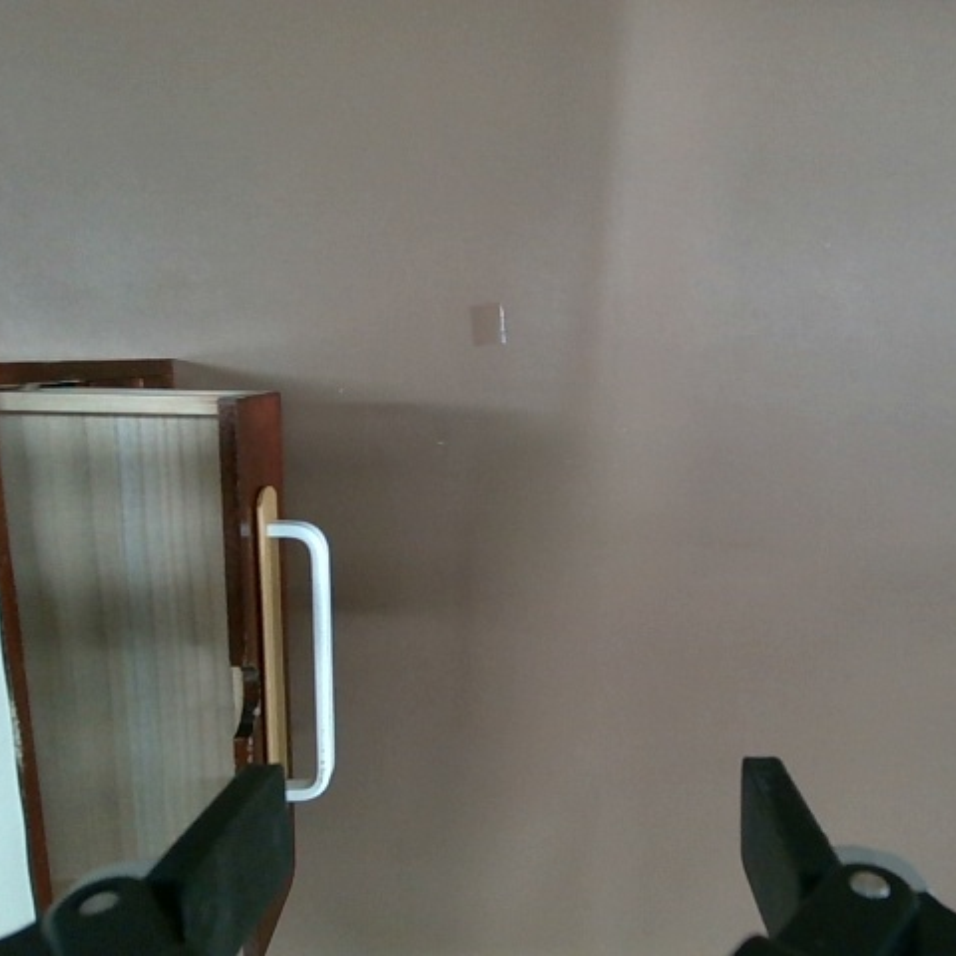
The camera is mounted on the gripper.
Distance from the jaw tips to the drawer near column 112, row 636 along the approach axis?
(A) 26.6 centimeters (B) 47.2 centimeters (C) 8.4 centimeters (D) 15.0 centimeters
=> A
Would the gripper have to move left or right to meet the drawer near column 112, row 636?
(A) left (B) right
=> A
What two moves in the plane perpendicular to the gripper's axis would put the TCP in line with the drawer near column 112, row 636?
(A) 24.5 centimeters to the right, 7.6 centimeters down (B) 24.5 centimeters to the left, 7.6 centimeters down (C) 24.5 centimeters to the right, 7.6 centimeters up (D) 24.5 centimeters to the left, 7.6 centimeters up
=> B
